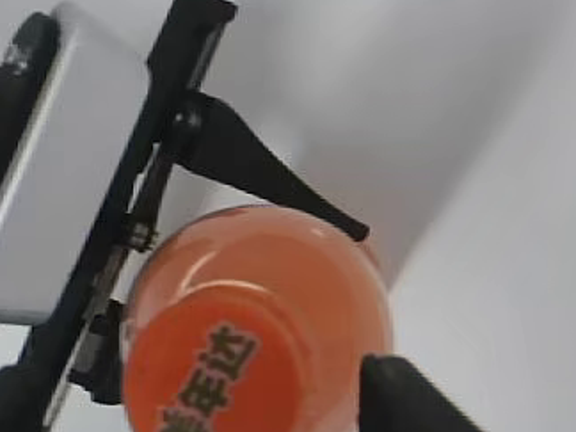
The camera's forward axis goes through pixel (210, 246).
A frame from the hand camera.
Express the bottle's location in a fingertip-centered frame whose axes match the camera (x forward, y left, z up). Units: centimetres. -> (1.3, -0.8, 1.4)
